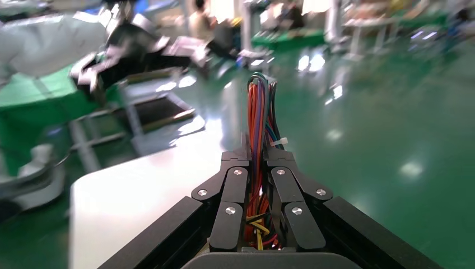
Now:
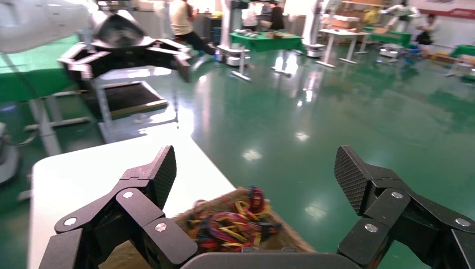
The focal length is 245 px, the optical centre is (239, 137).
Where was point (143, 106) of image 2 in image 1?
[170, 118]
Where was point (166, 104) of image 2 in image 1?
[193, 114]
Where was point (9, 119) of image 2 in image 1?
[57, 140]
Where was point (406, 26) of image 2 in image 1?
[441, 7]
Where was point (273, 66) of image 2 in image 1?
[298, 66]
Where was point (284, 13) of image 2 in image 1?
[304, 12]
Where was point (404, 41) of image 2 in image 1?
[439, 24]
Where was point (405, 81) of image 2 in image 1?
[445, 65]
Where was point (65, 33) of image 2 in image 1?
[85, 51]
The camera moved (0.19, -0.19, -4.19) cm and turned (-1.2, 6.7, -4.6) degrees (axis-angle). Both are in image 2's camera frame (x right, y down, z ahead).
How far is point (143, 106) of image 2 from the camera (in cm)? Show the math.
In image 1: (170, 118)
Lens distortion: small
Corrected for the turn = (170, 118) rotated by (1.2, -6.7, 4.6) degrees = (140, 105)
Shift in x = 140 - 143 = -3 px, too small to triangulate
Depth ≈ 184.8 cm
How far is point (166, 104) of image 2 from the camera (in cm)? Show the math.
In image 1: (193, 114)
Lens distortion: small
Corrected for the turn = (193, 114) rotated by (1.2, -6.7, 4.6) degrees = (165, 103)
Shift in x = 165 - 166 = -1 px, too small to triangulate
Depth ≈ 195.5 cm
